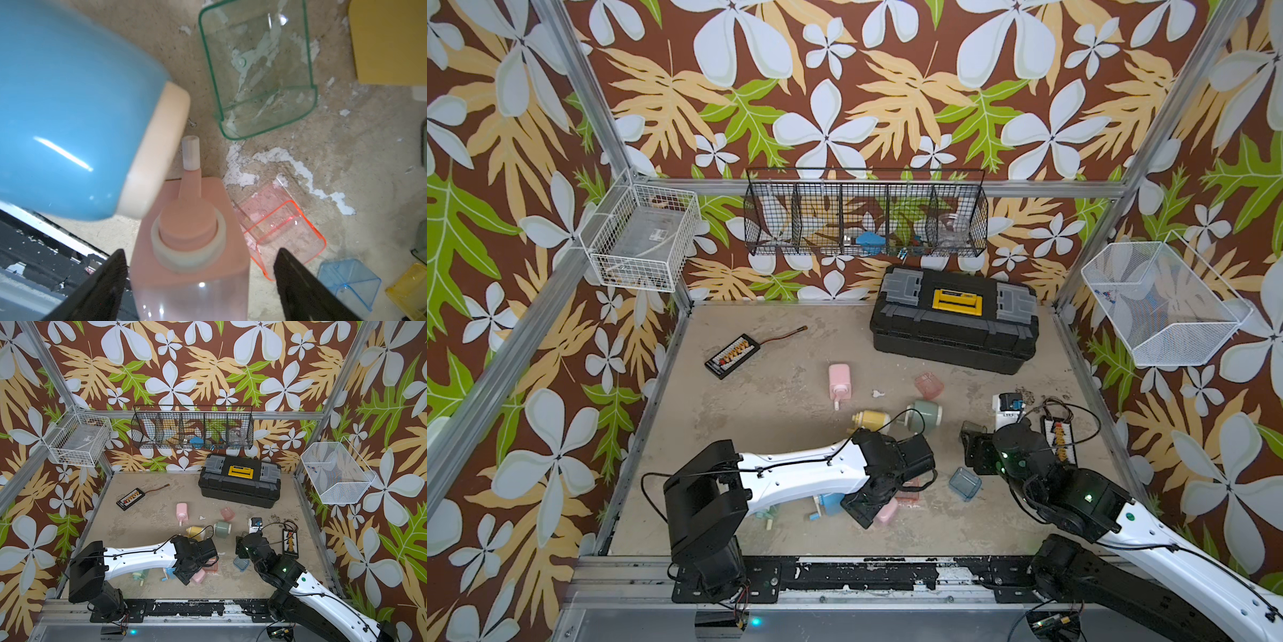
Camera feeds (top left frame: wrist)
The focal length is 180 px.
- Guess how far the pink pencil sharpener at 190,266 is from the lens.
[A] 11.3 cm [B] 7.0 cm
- B
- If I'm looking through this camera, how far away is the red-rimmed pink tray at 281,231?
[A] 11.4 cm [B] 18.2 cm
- B
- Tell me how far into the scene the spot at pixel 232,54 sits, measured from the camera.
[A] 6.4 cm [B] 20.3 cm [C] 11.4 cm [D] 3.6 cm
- C
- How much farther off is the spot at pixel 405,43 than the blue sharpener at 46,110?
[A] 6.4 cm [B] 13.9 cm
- A
